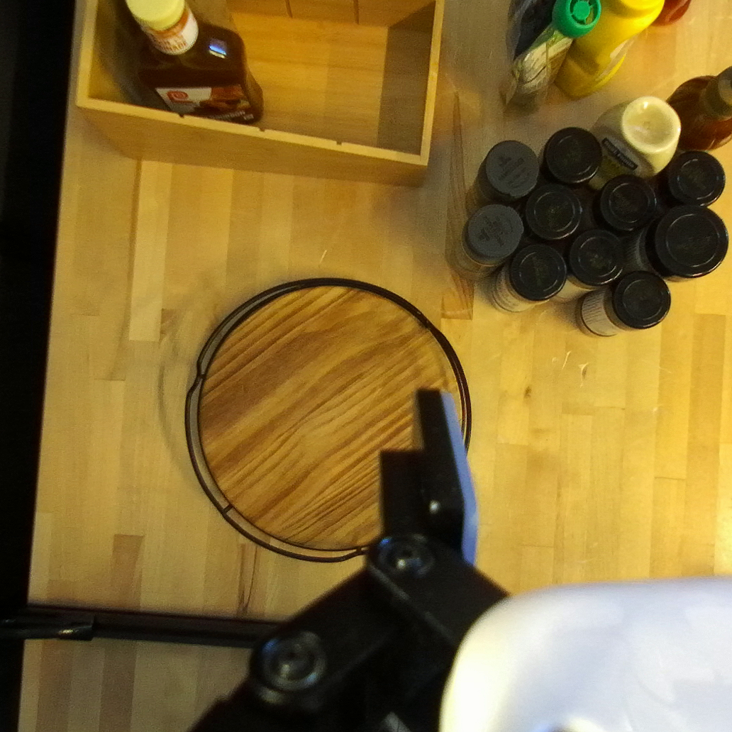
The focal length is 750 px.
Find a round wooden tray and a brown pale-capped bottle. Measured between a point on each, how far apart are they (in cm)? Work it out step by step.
Round wooden tray: pixel (317, 360), depth ~ 64.8 cm
Brown pale-capped bottle: pixel (709, 100), depth ~ 53.6 cm
Gap across the image ~ 34.4 cm
Depth gap = 64.8 - 53.6 = 11.2 cm
Straight-line distance = sqrt(gap across the image**2 + depth gap**2) = sqrt(34.4**2 + 11.2**2) = 36.2 cm
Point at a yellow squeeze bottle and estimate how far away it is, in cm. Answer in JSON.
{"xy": [577, 81], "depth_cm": 64.8}
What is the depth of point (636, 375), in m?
0.667
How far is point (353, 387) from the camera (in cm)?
64.7
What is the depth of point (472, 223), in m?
0.562
